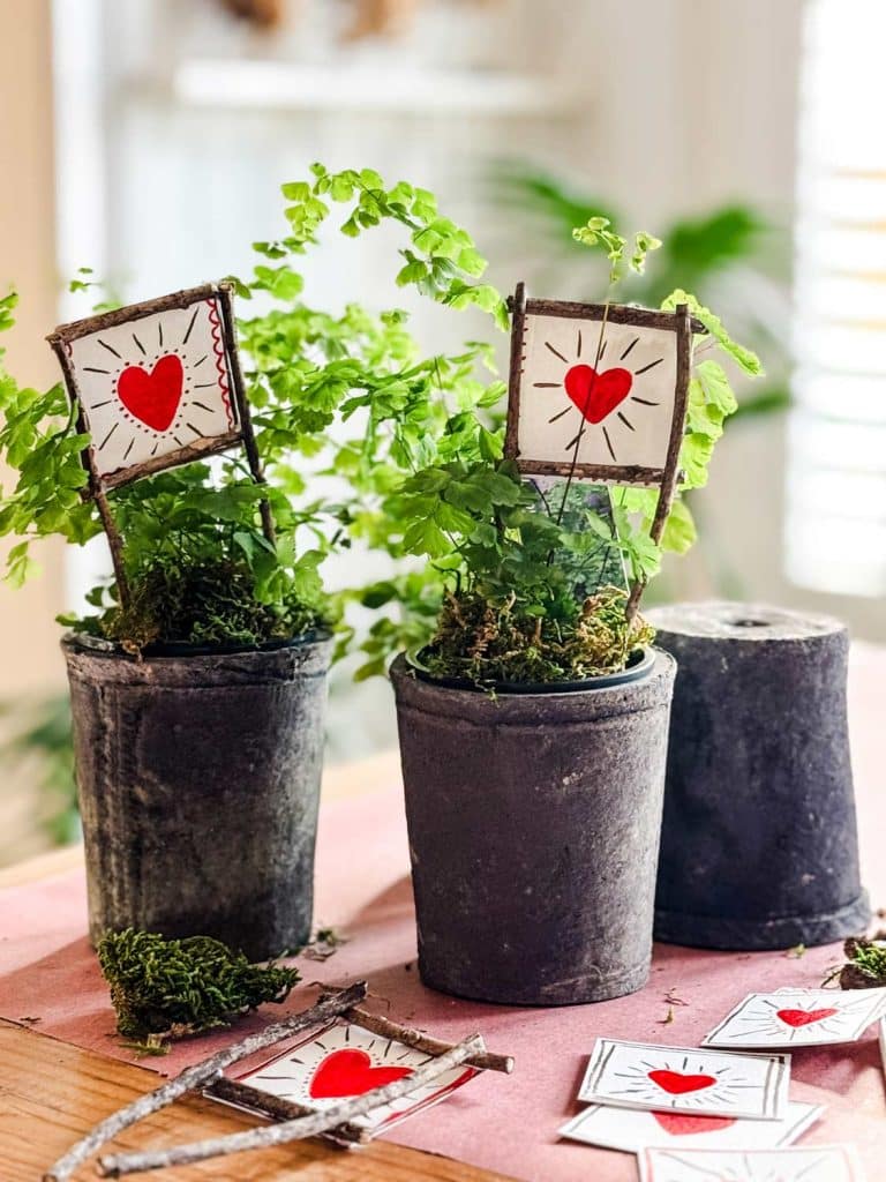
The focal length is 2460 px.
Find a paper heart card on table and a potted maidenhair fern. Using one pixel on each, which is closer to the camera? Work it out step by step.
Paper heart card on table: at (685, 1129), depth ≈ 82.4 cm
Potted maidenhair fern: at (547, 638), depth ≈ 92.9 cm
Depths: 82.4 < 92.9
Closer: paper heart card on table
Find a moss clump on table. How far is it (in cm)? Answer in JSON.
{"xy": [184, 985], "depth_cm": 90.9}
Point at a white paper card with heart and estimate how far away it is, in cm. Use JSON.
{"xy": [352, 1074], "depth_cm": 86.7}
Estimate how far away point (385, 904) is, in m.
1.072
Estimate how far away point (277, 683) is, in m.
0.968
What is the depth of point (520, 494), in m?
0.916
